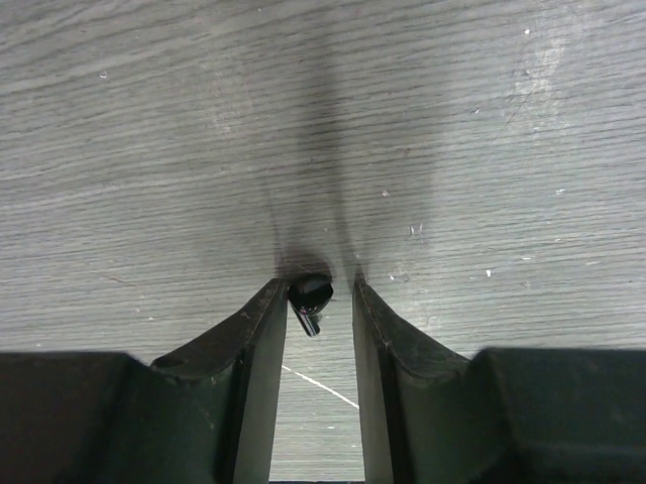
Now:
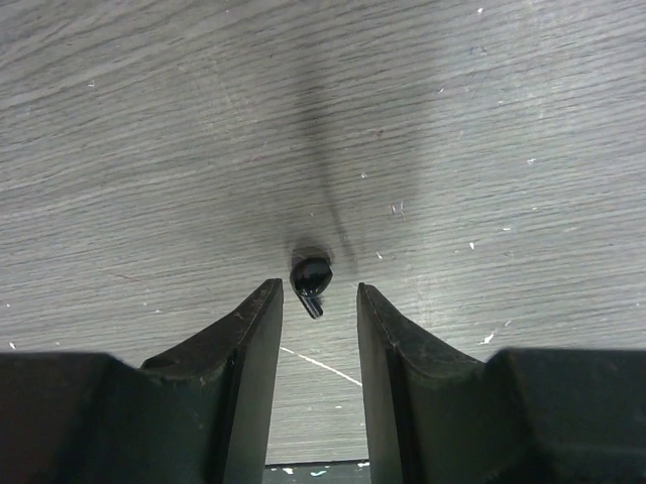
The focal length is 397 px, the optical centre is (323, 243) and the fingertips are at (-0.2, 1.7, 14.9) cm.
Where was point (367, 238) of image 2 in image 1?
[381, 258]
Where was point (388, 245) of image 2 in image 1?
[401, 267]
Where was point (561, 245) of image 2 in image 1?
[580, 278]
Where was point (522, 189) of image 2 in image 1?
[547, 219]
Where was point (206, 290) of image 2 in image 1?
[204, 300]
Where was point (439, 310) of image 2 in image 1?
[447, 336]
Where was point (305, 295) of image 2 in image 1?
[303, 313]
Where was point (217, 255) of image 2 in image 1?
[220, 265]
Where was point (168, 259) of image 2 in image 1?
[167, 266]
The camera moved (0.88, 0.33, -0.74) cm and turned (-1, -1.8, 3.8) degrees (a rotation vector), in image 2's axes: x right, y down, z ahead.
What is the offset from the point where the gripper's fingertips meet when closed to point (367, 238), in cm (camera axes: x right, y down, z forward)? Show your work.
Same point in image 1: (381, 258)
Lens distortion: small
Corrected for the turn = (381, 258) rotated by (1, 1.8, -3.8) degrees = (394, 247)
Shift in x = 394 - 367 = 27 px
Pixels from centre = 394 - 323 = 71 px
Depth = (focal length × move right - pixels from centre × move ahead) / shift = (397 × 0.88 - 71 × (-0.74)) / 27 = (349.36 - (-52.54)) / 27 = 401.9 / 27 = 14.9 cm
Right of the camera = (x - centre x) × depth / focal length = (367 - 323) × 14.9 / 397 = 1.7 cm
Down from the camera = (y - centre y) × depth / focal length = (238 - 243) × 14.9 / 397 = -0.2 cm
Offset = (right, down, depth) - fingertips = (1.7, -0.2, 14.9) - (-0.2, 1.7, 14.9) = (1.9, -1.9, 0.0) cm
Is that point where the fingertips would close? maybe
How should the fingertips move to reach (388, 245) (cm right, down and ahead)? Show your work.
Same point in image 1: (401, 267)
Lens distortion: small
Corrected for the turn = (401, 267) rotated by (1, 1.8, -3.8) degrees = (415, 255)
Shift in x = 415 - 388 = 27 px
Pixels from centre = 415 - 323 = 92 px
Depth = (focal length × move right - pixels from centre × move ahead) / shift = (397 × 0.88 - 92 × (-0.74)) / 27 = (349.36 - (-68.08)) / 27 = 417.44 / 27 = 15.5 cm
Right of the camera = (x - centre x) × depth / focal length = (388 - 323) × 15.5 / 397 = 2.5 cm
Down from the camera = (y - centre y) × depth / focal length = (245 - 243) × 15.5 / 397 = 0.1 cm
Offset = (right, down, depth) - fingertips = (2.5, 0.1, 15.5) - (-0.2, 1.7, 14.9) = (2.7, -1.6, 0.6) cm
Is that point where the fingertips would close? no
